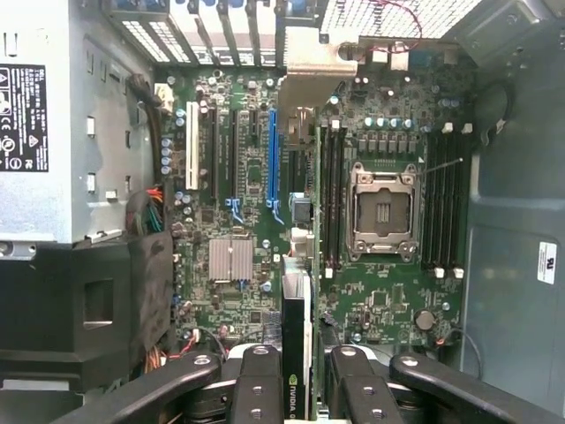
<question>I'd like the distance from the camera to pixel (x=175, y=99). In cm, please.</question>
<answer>It's about 35.1 cm away.</answer>
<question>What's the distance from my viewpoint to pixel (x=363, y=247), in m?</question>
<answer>The depth is 0.360 m.</answer>
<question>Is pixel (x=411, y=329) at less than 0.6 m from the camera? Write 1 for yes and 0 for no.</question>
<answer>1</answer>
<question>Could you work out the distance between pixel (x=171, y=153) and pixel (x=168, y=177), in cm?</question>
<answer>Roughly 2.5 cm.</answer>
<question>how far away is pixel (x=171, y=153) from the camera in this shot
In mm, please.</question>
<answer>Maybe 353 mm.</answer>
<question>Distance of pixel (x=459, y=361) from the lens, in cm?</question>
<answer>About 37.0 cm.</answer>
